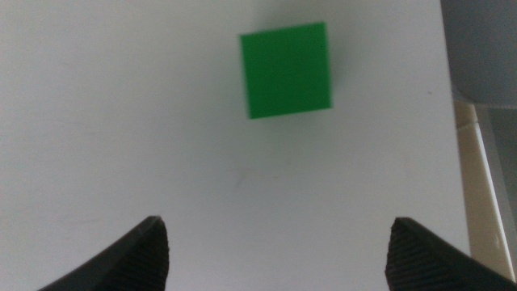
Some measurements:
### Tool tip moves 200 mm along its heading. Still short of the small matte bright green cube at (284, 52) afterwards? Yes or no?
no

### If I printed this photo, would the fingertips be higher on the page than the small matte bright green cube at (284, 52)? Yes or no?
no

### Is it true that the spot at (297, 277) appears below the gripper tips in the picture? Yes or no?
yes

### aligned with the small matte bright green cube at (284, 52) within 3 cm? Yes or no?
no

